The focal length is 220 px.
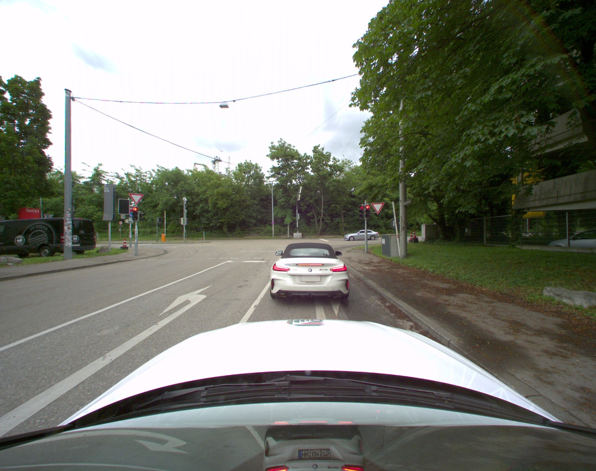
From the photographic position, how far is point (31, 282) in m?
7.58

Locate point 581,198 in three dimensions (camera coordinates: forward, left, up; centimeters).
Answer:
(926, -1201, 156)

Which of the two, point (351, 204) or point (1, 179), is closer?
point (1, 179)

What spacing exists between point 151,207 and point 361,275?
4893 centimetres

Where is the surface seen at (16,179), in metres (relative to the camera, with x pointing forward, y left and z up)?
(16.82, 20.74, 4.06)

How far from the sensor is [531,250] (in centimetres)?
1030

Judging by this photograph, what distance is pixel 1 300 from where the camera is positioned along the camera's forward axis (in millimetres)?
5479

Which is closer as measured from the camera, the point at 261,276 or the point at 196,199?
the point at 261,276

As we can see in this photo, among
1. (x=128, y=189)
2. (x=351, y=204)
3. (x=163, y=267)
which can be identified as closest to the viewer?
(x=163, y=267)

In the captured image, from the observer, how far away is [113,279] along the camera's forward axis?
7839mm

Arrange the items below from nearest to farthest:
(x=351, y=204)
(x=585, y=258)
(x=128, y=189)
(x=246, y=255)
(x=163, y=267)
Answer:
(x=585, y=258) → (x=163, y=267) → (x=246, y=255) → (x=351, y=204) → (x=128, y=189)

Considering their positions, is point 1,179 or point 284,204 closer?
point 1,179

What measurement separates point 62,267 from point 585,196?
2252 cm

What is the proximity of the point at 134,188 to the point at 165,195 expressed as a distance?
40.7 ft

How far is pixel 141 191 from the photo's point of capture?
147 ft

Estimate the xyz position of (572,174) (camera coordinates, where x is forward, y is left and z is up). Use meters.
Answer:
(9.66, -12.14, 2.66)

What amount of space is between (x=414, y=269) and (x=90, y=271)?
13.3 metres

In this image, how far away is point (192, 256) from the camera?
48.8ft

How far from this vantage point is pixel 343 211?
39797 millimetres

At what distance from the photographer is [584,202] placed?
9.31m

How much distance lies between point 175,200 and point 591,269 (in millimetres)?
43232

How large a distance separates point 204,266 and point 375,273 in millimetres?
7545

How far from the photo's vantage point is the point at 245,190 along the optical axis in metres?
40.1
